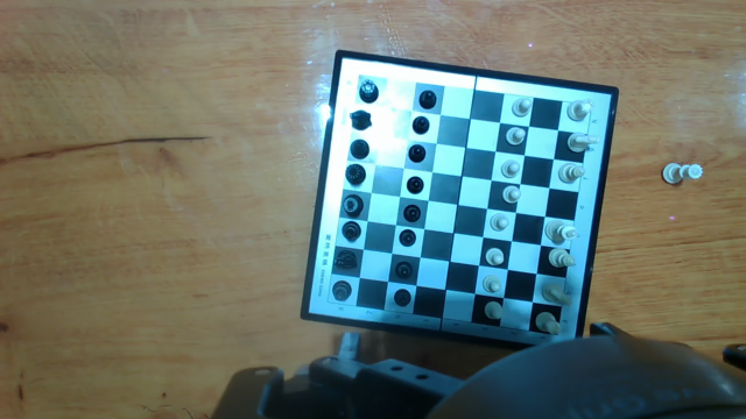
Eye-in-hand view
Q: Tell me how wide the board located at (431, 297) is.
A: 219 mm
